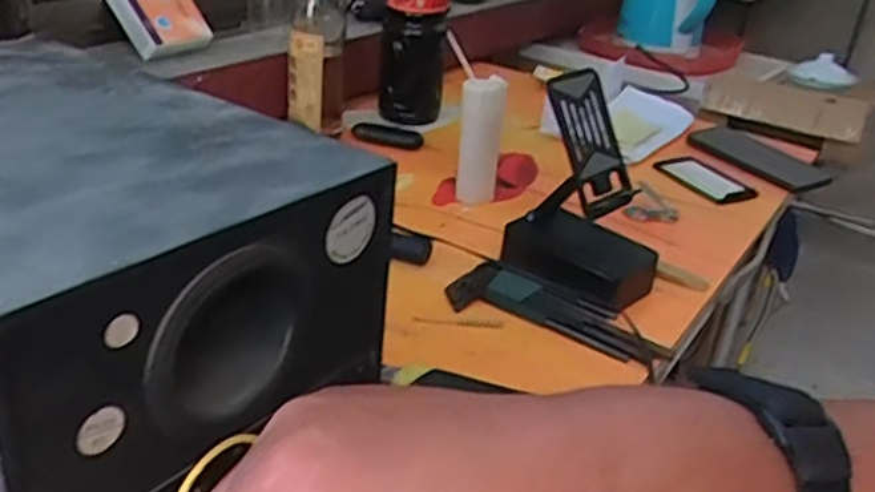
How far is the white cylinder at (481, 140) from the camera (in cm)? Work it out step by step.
Endpoints: (485, 77), (476, 204)
Real size ≈ 13.1 cm
Size in pixels = √((485 - 476)² + (204 - 77)²) = 127 px
Focal length ≈ 790 px
Depth = focal length · real size / size in pixels = 790 · 13.1 / 127 = 81.5 cm
